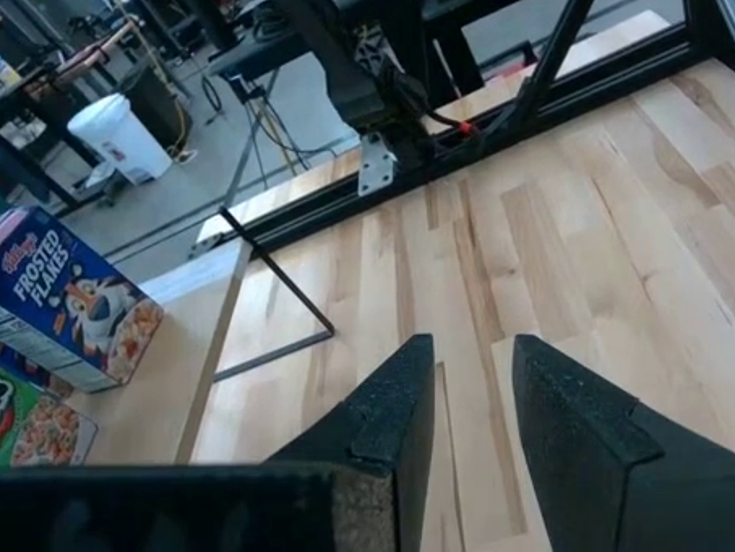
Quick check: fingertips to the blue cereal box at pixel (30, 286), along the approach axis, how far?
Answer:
21.4 cm.
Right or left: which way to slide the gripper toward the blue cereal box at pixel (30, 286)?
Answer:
Left.
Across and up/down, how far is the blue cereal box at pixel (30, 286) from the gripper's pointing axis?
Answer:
Left 26.7 cm and down 7.3 cm.
